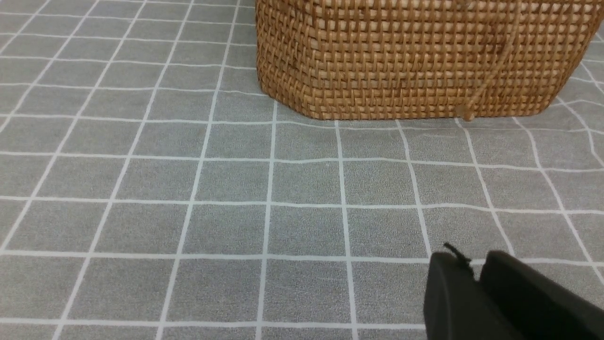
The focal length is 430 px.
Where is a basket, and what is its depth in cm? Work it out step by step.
Position in the image: (415, 56)
Endpoints: (256, 60), (580, 60)
Apparent span = 580 - 256 = 324 px
Physical span ≈ 23.0 cm
Distance = focal length * physical span / apparent span = 430 * 23.0 / 324 = 30.5 cm
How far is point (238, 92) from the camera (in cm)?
33.2
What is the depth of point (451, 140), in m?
0.306
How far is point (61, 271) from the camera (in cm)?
21.3
